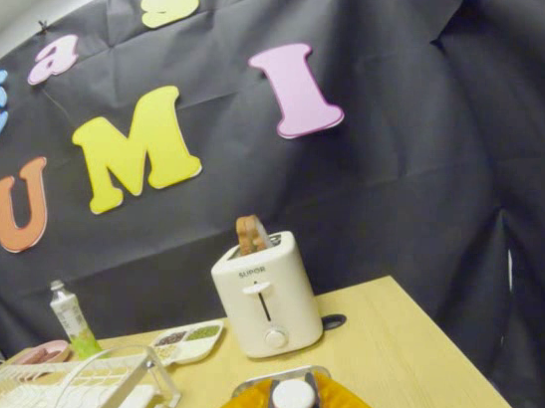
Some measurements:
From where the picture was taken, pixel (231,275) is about 41 cm away.
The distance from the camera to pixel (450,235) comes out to 73 cm.
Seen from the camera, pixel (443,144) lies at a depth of 73 cm.
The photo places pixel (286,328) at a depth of 40 cm.
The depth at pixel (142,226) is 80 cm.
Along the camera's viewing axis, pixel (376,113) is 77 cm out.
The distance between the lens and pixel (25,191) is 83 cm.
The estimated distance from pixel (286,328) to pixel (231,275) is 11 cm.
